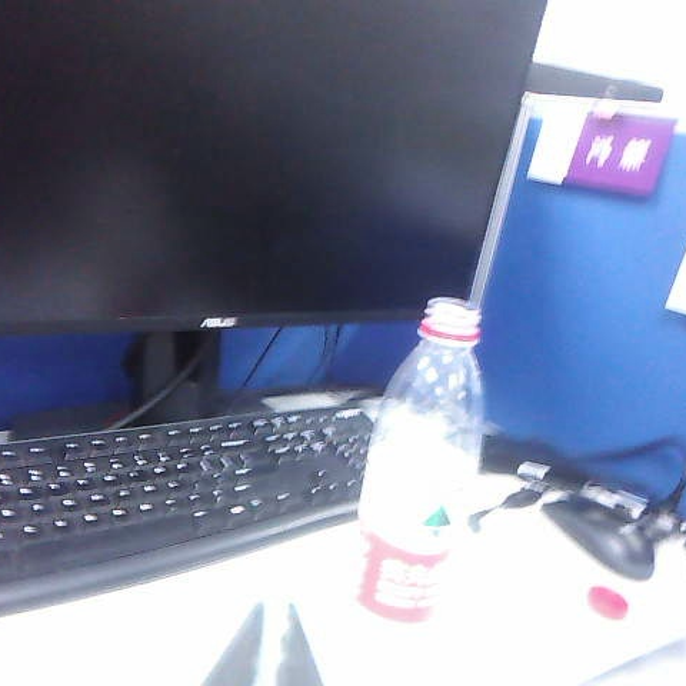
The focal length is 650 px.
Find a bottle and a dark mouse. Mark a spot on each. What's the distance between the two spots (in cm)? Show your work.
Bottle: pixel (426, 439), depth ~ 35.3 cm
Dark mouse: pixel (600, 529), depth ~ 54.8 cm
Difference in the image plane ~ 20.1 cm
Depth difference = 54.8 - 35.3 = 19.5 cm
Distance = sqrt(difference in the image plane**2 + depth difference**2) = sqrt(20.1**2 + 19.5**2) = 28.0 cm
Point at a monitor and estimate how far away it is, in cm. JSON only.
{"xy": [92, 165], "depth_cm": 43.5}
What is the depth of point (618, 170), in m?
0.781
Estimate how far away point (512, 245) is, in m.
0.910
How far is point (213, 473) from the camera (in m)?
0.522
